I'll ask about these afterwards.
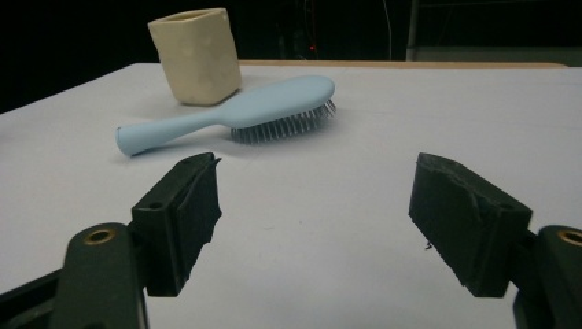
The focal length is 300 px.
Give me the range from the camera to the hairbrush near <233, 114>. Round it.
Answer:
approximately 28 centimetres
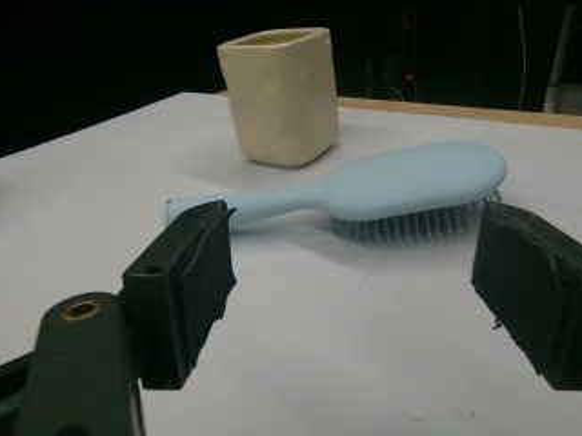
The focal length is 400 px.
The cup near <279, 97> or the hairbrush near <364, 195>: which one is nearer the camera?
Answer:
the hairbrush
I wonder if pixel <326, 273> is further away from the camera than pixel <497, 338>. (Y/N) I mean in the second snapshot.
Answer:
Y
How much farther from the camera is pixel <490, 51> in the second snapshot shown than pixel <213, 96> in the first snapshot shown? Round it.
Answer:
106 centimetres
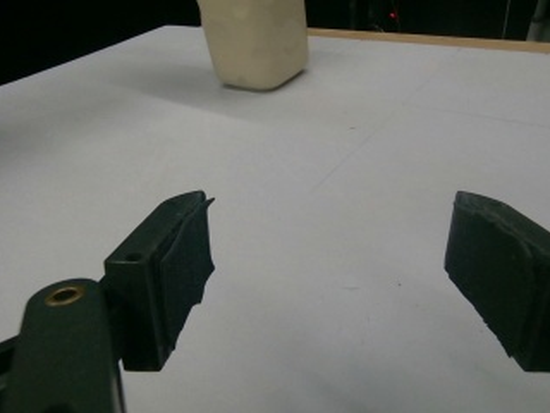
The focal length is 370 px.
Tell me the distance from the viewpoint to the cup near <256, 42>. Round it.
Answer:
approximately 33 centimetres
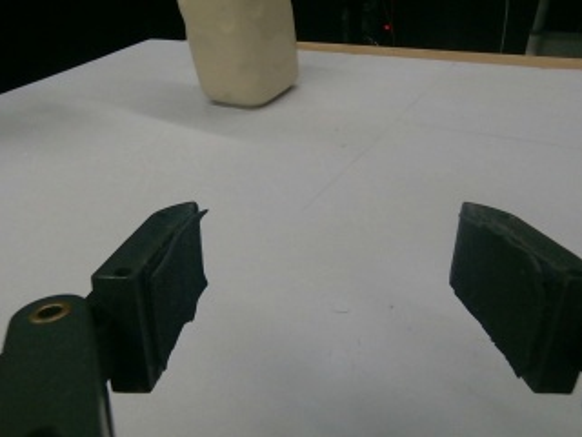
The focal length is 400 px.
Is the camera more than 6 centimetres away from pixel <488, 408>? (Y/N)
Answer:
Y
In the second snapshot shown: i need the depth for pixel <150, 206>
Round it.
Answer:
approximately 34 centimetres
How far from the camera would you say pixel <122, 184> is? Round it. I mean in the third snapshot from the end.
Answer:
approximately 39 centimetres
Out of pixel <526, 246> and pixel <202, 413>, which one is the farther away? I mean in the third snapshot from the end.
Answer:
pixel <202, 413>
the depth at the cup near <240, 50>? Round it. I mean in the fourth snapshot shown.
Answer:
approximately 33 centimetres
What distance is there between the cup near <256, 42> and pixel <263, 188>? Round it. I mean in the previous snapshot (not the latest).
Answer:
approximately 16 centimetres
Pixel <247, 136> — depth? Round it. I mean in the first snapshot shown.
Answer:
approximately 31 centimetres
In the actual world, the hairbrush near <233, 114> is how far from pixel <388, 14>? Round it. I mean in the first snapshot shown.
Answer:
approximately 150 centimetres
